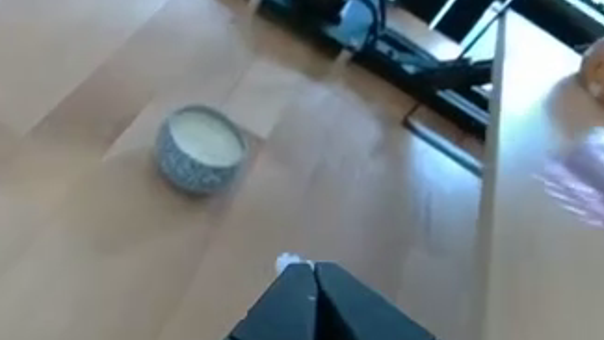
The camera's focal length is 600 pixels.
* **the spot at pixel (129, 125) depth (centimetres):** 43.2
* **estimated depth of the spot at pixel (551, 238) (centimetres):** 32.1
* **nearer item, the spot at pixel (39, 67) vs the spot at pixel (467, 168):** spot at pixel (39, 67)
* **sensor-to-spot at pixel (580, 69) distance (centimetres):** 49.0
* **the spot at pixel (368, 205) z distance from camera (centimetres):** 50.5
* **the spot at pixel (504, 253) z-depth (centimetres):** 29.3
